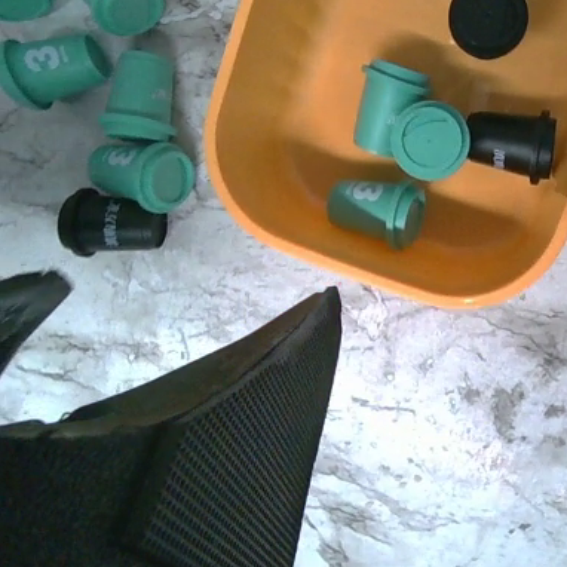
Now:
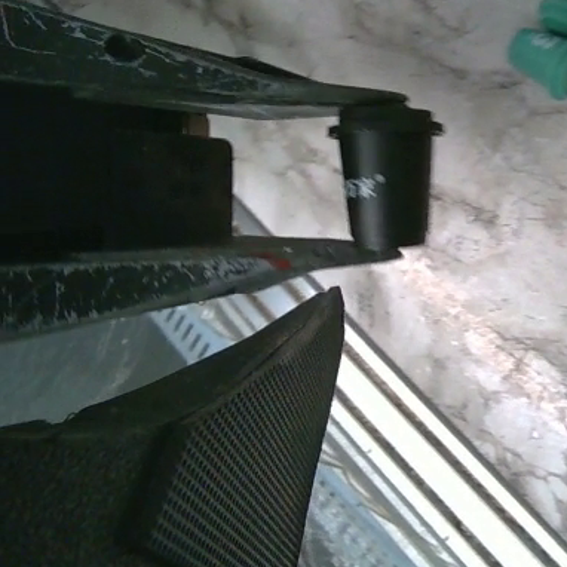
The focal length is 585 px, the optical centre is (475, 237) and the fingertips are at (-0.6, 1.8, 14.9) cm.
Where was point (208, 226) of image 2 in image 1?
out of view
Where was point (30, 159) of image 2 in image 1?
out of view
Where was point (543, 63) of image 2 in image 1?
[127, 179]
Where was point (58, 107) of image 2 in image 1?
out of view
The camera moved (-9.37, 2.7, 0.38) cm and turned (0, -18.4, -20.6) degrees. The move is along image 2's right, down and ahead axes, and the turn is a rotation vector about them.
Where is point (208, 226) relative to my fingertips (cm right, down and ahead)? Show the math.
Match in image 1: out of view, so can't triangulate
Depth by eye ≈ 21.9 cm
Right of the camera = (x - centre x) · depth / focal length = (208 - 475) · 21.9 / 585 = -10.0 cm
Down from the camera = (y - centre y) · depth / focal length = (226 - 237) · 21.9 / 585 = -0.4 cm
Offset = (right, down, depth) - fingertips = (-10.0, -0.4, 21.9) - (-0.6, 1.8, 14.9) = (-9.4, -2.2, 7.0) cm
Between the fingers? no
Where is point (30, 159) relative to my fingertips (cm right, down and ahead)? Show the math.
Match in image 1: out of view, so can't triangulate
Depth by eye ≈ 16.4 cm
Right of the camera ≈ -12.7 cm
Down from the camera ≈ -2.2 cm
Offset = (right, down, depth) - fingertips = (-12.7, -2.2, 16.4) - (-0.6, 1.8, 14.9) = (-12.1, -4.0, 1.5) cm
Between the fingers? no
